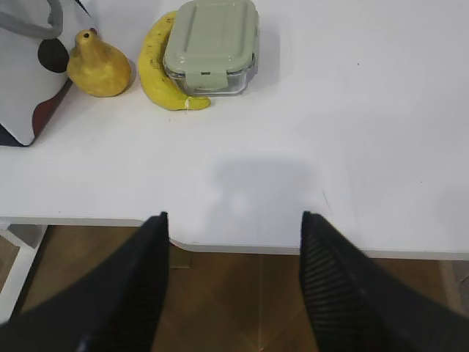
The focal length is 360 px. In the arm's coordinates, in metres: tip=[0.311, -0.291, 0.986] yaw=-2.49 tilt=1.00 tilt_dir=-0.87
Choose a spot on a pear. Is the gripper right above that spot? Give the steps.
Pear: pixel (99, 66)
Spot straight below the gripper: (250, 331)
Offset right in the image ≈ -0.165 m
Offset up in the image ≈ 0.284 m
Image right, in the arm's axes = (cos(yaw), sin(yaw)) = (cos(-2.49), sin(-2.49)) = (-0.795, -0.606)
Image up, in the arm's axes = (-sin(yaw), cos(yaw)) = (0.606, -0.795)
Move = offset right × image right + offset up × image up = -0.165 × (-0.795, -0.606) + 0.284 × (0.606, -0.795) = (0.303, -0.126) m
Target = tip + move = (0.311, -0.291) + (0.303, -0.126) = (0.614, -0.417) m
Distance to move = √(0.303² + (-0.126)²) = 0.328 m
Lined up (within 0.02 m)? 0.328 ≥ 0.02, so no
